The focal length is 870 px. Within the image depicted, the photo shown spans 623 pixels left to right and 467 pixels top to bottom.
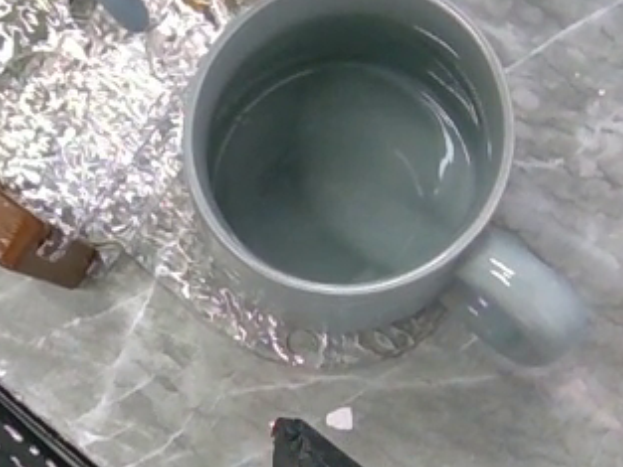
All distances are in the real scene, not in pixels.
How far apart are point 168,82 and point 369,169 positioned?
8.4 centimetres

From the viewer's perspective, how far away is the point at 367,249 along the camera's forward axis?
320 mm

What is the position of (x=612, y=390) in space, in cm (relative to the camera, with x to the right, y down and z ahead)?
(10.2, 5.6, 32.5)

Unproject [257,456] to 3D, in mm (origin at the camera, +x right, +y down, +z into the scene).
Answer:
(-20, 83, 321)

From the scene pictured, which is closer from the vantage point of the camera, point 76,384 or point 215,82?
point 215,82

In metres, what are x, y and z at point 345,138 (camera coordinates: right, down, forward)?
(0.010, -0.034, 0.325)

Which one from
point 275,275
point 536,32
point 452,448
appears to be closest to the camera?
point 275,275

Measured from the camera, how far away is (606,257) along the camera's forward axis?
33.2cm

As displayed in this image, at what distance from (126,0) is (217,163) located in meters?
0.066

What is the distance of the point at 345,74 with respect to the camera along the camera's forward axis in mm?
311

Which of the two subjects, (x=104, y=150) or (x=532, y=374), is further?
(x=532, y=374)

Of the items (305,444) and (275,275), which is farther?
(275,275)

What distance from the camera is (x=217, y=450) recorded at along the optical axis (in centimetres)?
32.1

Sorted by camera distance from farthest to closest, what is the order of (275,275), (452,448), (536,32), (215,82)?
(536,32), (452,448), (215,82), (275,275)

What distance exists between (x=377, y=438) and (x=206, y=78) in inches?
5.84

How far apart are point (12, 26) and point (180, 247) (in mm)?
103

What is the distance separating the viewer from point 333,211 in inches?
12.68

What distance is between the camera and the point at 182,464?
32.0cm

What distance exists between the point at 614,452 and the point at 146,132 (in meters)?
0.196

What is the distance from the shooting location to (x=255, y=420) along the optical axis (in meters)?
0.323

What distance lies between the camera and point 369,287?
0.790 feet

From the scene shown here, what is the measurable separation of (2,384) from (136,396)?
5.5 cm

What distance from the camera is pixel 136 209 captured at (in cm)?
29.0
